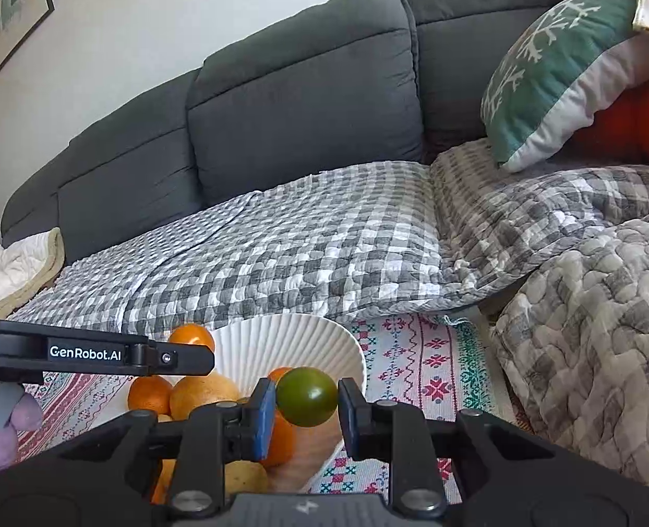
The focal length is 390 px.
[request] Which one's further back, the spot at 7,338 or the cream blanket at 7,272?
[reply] The cream blanket at 7,272 lies farther out.
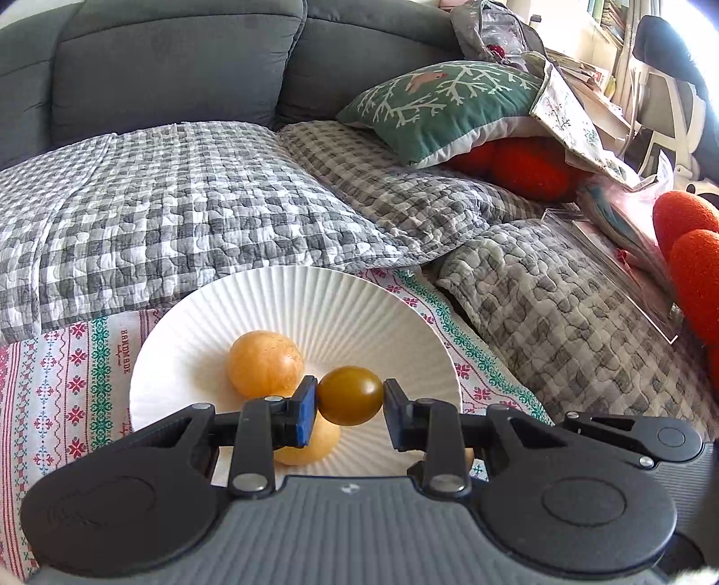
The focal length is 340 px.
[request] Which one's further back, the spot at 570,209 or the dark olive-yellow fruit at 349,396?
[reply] The spot at 570,209 lies farther out.
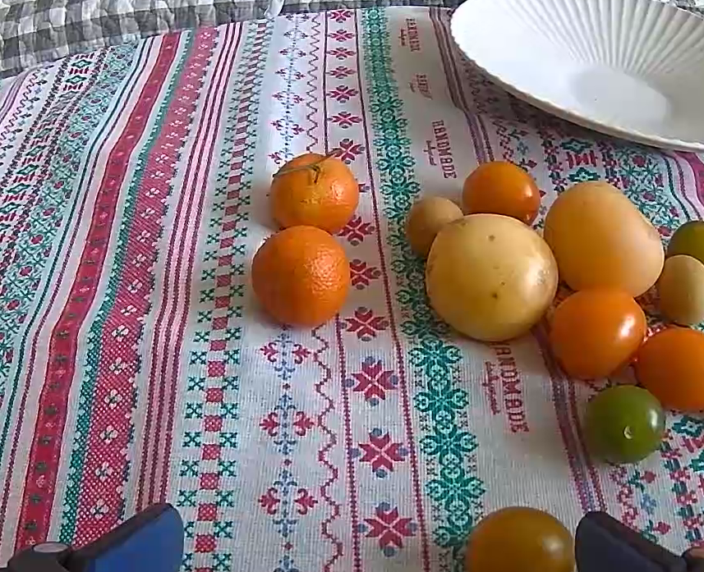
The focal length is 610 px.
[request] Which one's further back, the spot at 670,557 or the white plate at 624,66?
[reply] The white plate at 624,66 lies farther out.
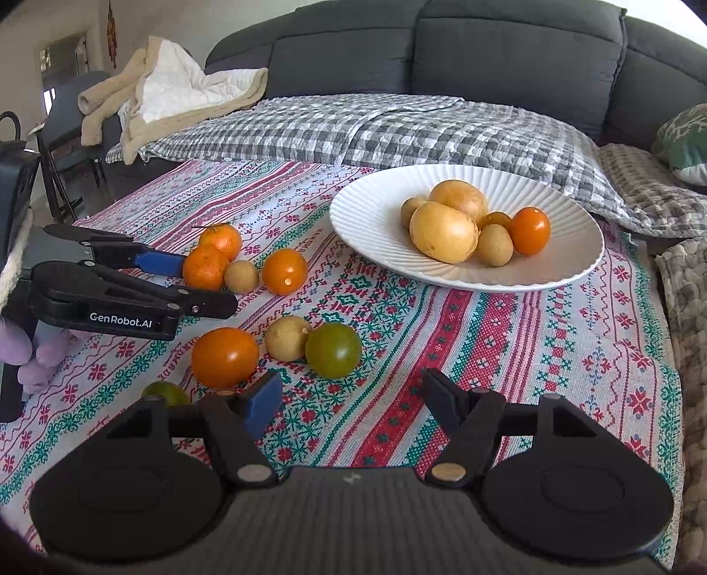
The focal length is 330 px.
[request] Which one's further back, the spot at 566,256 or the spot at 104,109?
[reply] The spot at 104,109 lies farther out.
